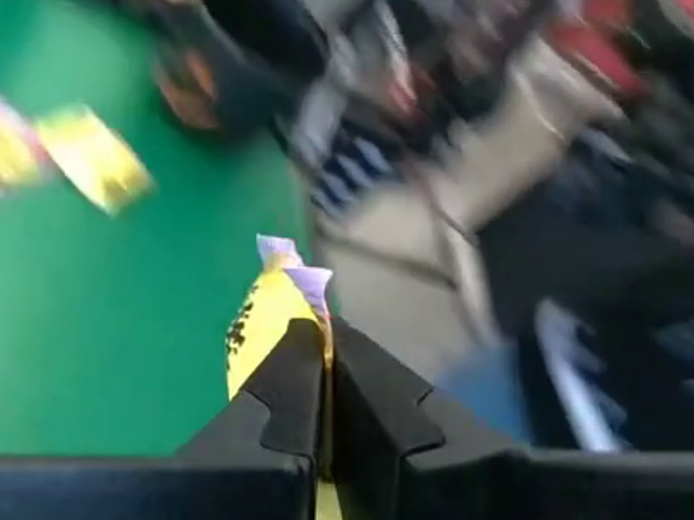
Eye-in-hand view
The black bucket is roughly 5 in across.
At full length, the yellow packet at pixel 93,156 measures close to 4 in.
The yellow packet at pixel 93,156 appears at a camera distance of 20 in.
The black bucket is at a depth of 20 in.
